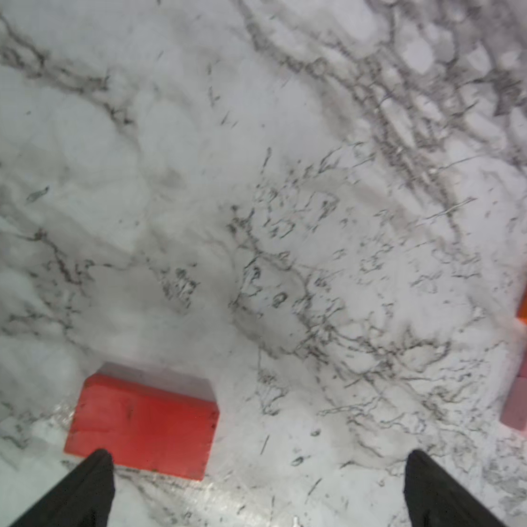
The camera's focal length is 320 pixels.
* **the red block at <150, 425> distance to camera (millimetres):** 138
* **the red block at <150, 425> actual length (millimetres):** 59
